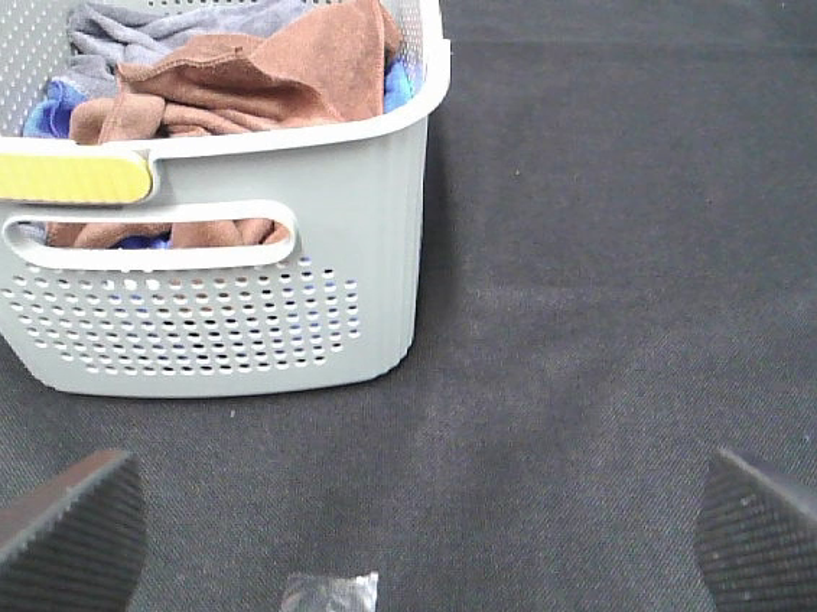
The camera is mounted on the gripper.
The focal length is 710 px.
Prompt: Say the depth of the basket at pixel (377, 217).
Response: 322 mm

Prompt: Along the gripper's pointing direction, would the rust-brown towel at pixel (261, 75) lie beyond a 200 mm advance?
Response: Yes

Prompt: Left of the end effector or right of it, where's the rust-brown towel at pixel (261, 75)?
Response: Left

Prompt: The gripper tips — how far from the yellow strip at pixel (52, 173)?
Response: 220 mm

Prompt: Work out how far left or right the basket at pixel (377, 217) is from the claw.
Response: Left by 18 mm

